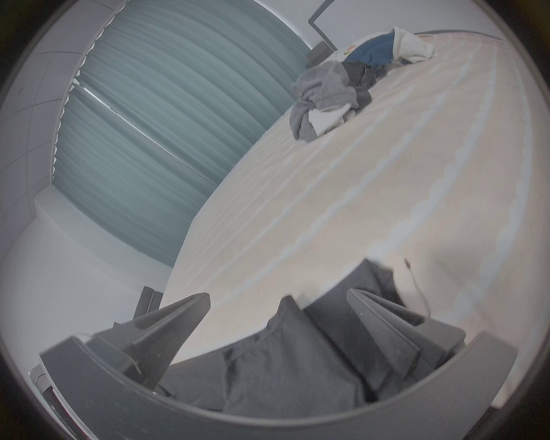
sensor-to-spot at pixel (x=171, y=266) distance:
206.6 centimeters
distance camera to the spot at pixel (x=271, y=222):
26.6 centimeters
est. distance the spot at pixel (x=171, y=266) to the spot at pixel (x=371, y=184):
274.1 centimeters
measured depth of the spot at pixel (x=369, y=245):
12.2 centimeters
